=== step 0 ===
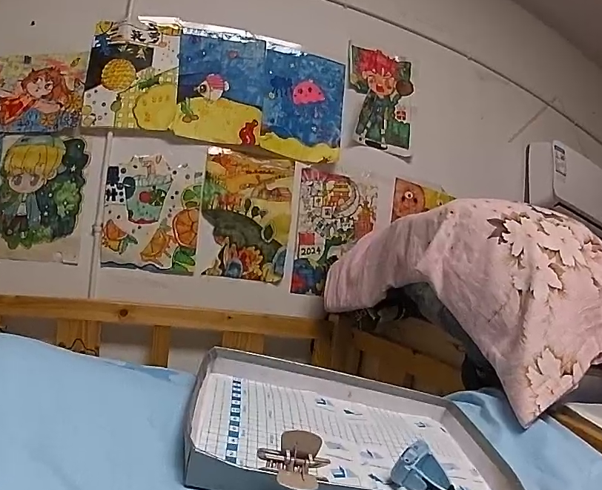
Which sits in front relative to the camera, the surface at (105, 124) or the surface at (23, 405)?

the surface at (23, 405)

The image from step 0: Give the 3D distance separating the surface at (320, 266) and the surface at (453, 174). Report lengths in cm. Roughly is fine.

61 cm

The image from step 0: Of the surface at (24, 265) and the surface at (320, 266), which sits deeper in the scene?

the surface at (320, 266)

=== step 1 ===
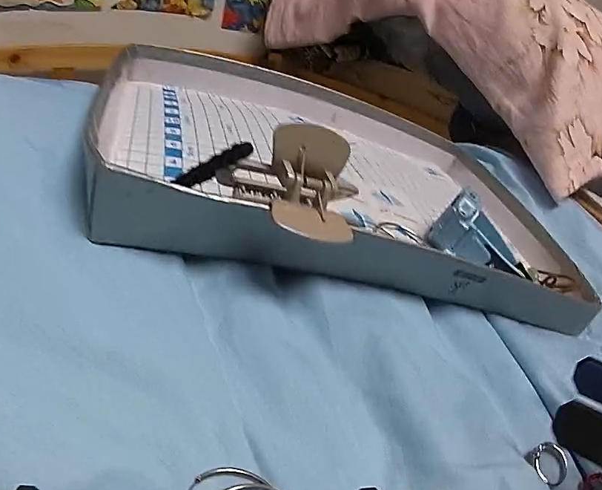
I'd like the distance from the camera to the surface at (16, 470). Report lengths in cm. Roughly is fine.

9 cm

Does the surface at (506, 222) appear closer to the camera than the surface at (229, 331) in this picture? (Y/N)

N

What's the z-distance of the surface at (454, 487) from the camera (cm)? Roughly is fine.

14 cm

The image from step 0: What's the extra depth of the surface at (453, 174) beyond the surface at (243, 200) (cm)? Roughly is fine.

26 cm

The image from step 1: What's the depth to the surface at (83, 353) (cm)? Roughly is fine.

13 cm

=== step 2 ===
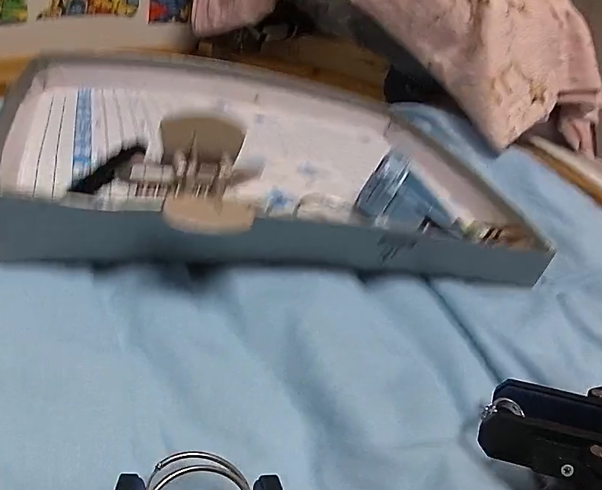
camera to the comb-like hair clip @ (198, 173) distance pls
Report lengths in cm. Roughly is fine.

17 cm

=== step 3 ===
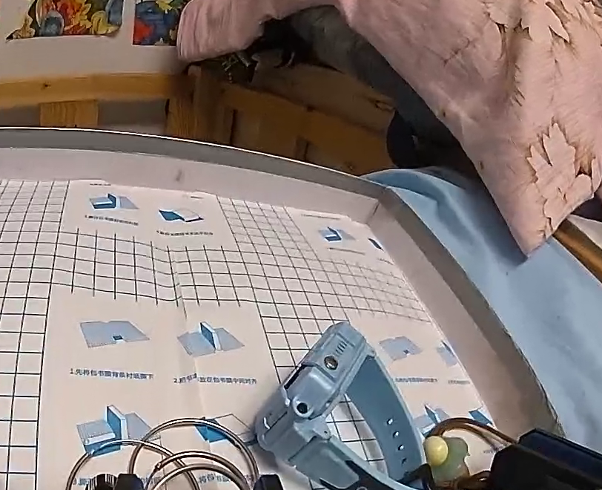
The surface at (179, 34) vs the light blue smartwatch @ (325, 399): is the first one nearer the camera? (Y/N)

N

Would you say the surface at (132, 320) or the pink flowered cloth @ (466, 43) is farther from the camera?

the pink flowered cloth @ (466, 43)

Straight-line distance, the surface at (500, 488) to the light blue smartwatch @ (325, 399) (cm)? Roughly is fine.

8 cm

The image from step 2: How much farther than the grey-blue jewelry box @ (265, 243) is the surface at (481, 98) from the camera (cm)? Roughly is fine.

27 cm

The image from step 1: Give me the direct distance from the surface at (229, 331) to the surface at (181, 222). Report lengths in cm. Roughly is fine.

5 cm

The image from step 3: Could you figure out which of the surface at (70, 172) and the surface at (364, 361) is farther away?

the surface at (70, 172)

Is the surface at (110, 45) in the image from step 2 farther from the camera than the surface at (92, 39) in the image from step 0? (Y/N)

N

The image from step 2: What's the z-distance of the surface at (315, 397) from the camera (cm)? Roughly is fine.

16 cm

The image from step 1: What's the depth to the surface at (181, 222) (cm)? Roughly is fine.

18 cm

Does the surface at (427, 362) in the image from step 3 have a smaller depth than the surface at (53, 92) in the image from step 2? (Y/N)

Y

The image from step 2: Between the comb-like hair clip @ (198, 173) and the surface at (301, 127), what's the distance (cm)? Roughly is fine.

25 cm

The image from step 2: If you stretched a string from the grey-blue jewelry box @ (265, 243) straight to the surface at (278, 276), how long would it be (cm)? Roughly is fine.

2 cm

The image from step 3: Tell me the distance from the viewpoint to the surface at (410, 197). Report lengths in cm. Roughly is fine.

40 cm

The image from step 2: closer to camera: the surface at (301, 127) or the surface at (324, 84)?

the surface at (301, 127)

